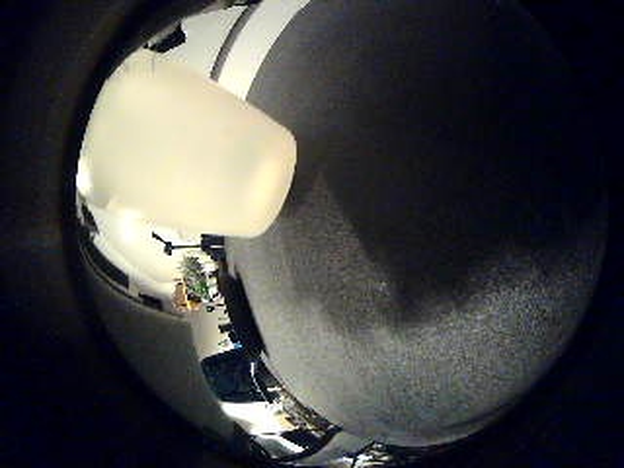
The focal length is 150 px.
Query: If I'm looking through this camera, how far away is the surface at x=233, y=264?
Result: 348 millimeters
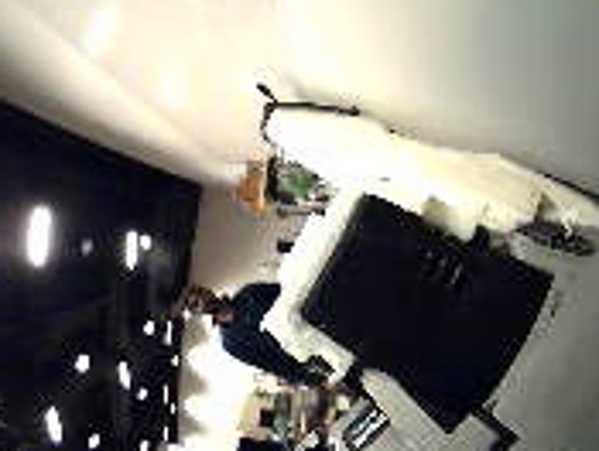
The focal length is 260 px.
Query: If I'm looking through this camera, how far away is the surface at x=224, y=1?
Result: 543 millimeters
